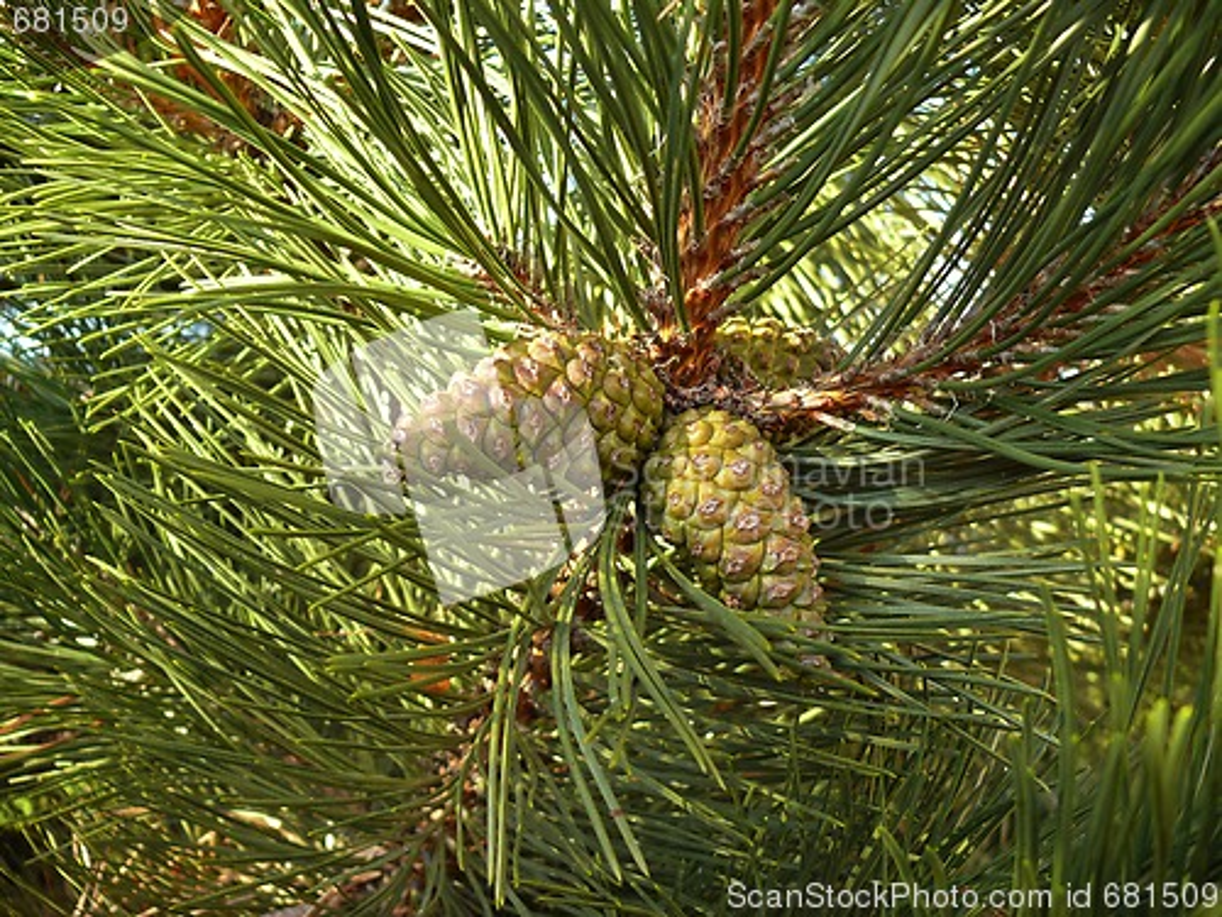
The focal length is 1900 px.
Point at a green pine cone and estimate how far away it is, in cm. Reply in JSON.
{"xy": [536, 409], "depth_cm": 46.9}
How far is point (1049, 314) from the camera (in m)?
0.487
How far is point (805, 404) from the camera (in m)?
0.506
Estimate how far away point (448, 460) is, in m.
0.467
